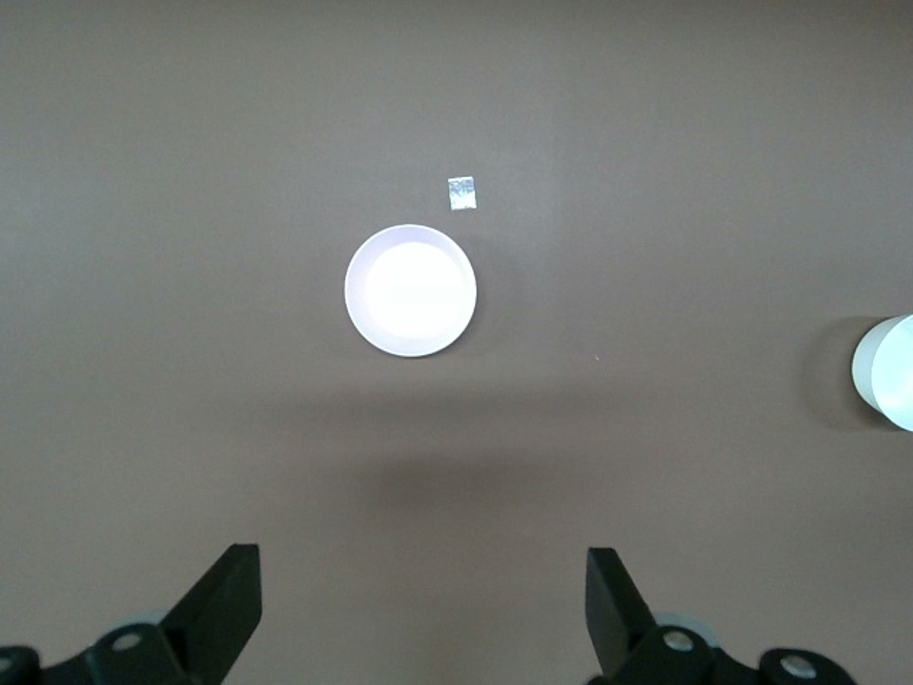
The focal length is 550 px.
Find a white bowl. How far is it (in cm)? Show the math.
Pixel: (410, 278)
Edge pixels: (410, 224), (410, 356)
Span in the image = 356 - 224 = 132 px
Real span: about 12.4 cm
Distance = focal length * real span / span in the image = 550 * 12.4 / 132 = 51.7 cm
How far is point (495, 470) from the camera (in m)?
0.566
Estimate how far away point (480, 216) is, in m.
0.535
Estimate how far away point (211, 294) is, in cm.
54.3
